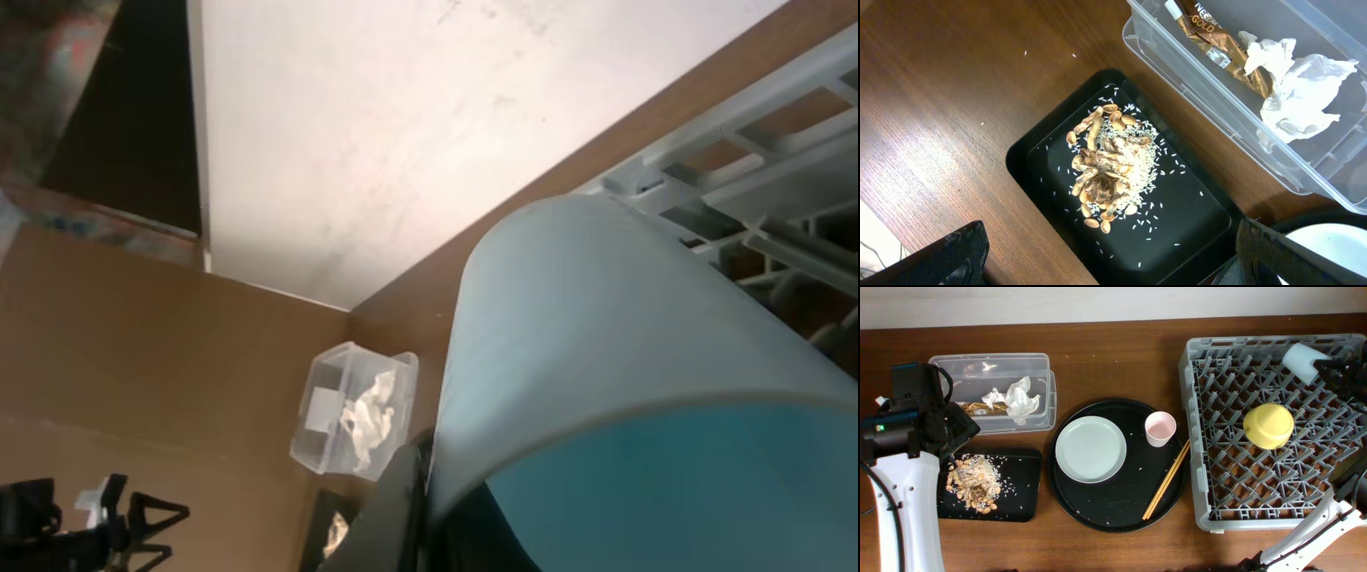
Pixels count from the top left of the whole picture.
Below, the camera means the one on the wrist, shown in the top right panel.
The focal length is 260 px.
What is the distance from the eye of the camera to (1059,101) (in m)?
0.358

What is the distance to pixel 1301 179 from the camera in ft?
0.974

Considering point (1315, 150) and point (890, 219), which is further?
point (890, 219)

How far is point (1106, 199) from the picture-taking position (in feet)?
1.132

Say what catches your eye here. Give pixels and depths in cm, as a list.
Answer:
- scraps (1109, 161): 34.7 cm

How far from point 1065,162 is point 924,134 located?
0.699 feet

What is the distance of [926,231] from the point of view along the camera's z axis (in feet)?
1.205

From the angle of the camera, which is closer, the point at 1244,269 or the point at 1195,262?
the point at 1244,269

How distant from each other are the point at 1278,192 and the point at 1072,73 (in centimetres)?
32.0

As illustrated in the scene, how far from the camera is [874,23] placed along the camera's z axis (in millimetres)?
380

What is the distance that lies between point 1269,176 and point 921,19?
0.541 meters

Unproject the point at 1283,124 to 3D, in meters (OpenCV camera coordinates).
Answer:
(0.203, -0.023, 0.307)

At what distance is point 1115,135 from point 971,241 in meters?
0.271

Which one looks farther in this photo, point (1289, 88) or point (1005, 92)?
point (1005, 92)

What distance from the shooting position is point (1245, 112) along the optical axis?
257mm

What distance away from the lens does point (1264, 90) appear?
30.7 cm

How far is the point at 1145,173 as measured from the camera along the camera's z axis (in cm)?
34.6

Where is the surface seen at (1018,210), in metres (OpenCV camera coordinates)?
(-0.135, 0.094, 0.359)
